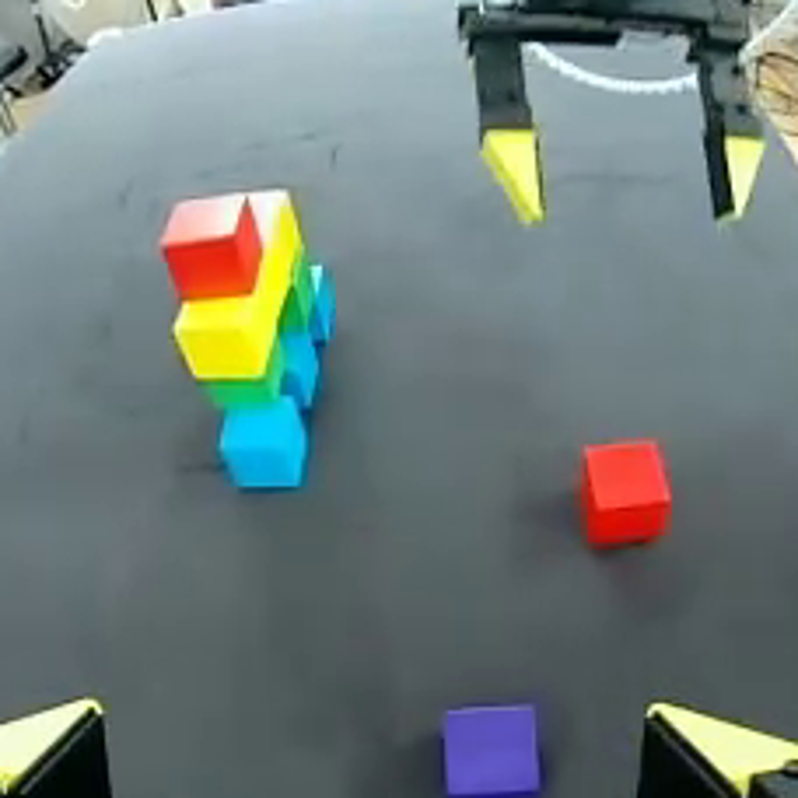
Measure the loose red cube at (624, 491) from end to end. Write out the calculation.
Actual size ≈ 4.1 cm
Endpoints: (624, 442), (624, 544)
Size in pixels = 544 − 442 = 102 px
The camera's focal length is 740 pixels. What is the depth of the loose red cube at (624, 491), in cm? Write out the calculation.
Depth = focal length × actual size ÷ size in pixels = 740 × 4.1 ÷ 102 = 29.7 cm
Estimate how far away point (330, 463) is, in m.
0.34
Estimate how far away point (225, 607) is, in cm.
30.5
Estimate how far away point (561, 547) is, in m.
0.30
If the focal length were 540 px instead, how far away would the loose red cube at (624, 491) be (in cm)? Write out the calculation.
Depth = focal length × actual size ÷ size in pixels = 540 × 4.1 ÷ 102 = 21.7 cm
